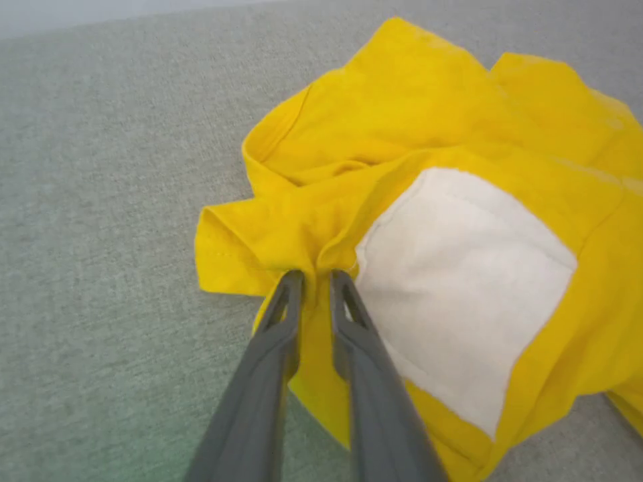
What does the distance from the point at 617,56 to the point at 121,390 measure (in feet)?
1.307

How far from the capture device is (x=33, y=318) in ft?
0.354

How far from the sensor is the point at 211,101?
0.170 m

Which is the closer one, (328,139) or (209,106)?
(328,139)

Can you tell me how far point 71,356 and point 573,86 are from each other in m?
0.247

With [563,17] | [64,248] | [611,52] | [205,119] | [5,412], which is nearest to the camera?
[5,412]

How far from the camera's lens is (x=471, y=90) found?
5.62 inches

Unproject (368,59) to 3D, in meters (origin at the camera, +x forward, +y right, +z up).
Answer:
(0.154, 0.022, 0.086)

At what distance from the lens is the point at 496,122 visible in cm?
13.9

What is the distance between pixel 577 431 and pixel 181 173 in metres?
0.179

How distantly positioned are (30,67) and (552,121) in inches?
10.80

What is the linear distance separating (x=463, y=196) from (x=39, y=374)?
0.147 meters

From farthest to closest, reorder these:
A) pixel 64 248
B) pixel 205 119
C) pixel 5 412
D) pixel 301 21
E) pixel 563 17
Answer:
1. pixel 563 17
2. pixel 301 21
3. pixel 205 119
4. pixel 64 248
5. pixel 5 412

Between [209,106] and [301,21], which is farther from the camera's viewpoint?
[301,21]

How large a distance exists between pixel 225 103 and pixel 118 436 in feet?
0.484

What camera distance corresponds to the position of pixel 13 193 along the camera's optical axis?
13.1 centimetres

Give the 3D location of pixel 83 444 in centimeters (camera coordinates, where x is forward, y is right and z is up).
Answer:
(9.3, -6.7, -5.8)

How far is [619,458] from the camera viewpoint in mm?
109

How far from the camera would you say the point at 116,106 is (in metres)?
0.162

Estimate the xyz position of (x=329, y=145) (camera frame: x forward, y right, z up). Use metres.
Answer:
(0.140, 0.003, 0.040)

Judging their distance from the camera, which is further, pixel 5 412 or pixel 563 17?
pixel 563 17

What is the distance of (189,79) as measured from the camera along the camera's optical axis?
17.8cm

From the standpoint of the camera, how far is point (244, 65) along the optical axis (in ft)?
0.623
